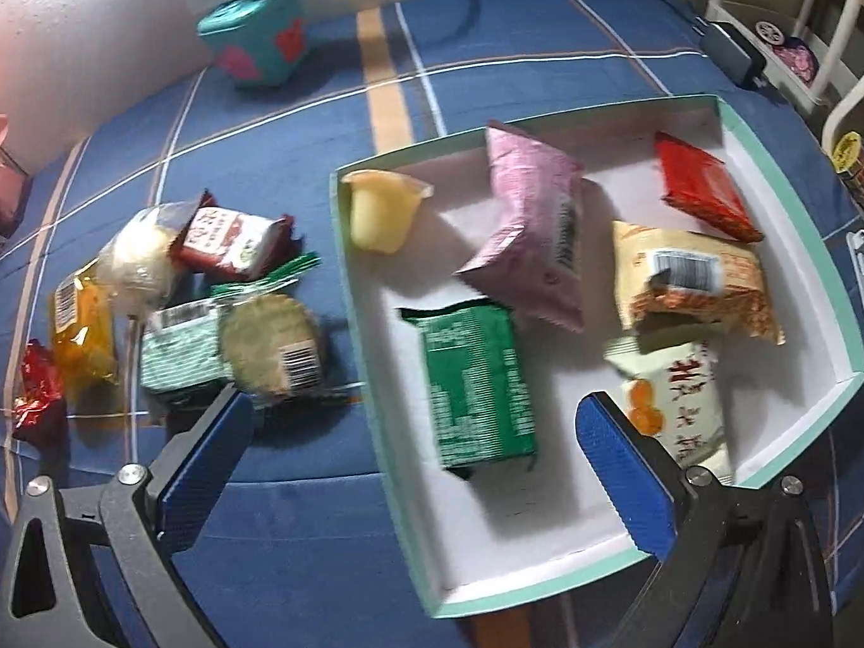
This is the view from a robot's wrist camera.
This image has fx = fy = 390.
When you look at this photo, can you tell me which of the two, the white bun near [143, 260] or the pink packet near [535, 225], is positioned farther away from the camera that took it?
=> The farther one is the white bun.
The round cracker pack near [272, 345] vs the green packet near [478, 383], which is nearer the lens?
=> The green packet is closest.
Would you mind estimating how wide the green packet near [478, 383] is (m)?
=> Looks like 0.040 m.
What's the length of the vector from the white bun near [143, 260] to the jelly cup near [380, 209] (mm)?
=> approx 145 mm
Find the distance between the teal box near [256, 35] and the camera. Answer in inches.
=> 10.2 in or so.
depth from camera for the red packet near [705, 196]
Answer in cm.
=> The camera is 15.2 cm from the red packet near [705, 196].
